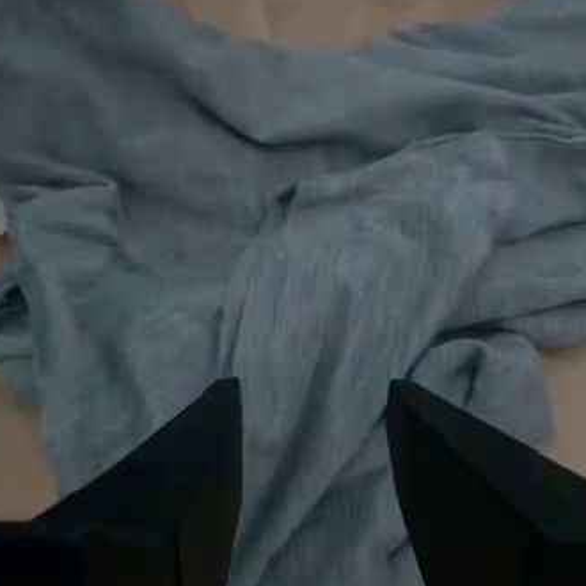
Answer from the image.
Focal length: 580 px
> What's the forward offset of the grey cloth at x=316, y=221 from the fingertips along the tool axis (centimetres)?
Something like 12.3 centimetres.
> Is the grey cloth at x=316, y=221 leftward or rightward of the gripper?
That's right.
